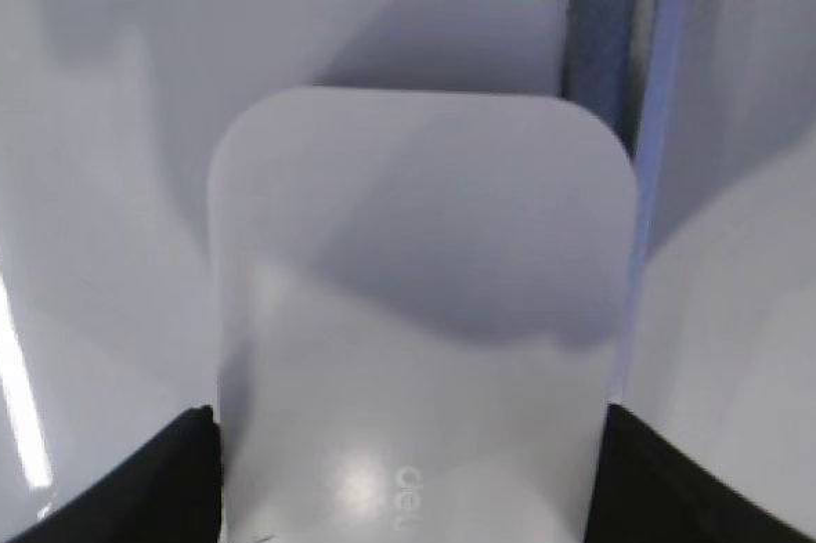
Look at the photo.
Input: With depth held fixed, what translation aligns the gripper with the white rounded eraser near (414, 373)? Give it in m.
Output: 0.002 m to the right and 0.021 m up.
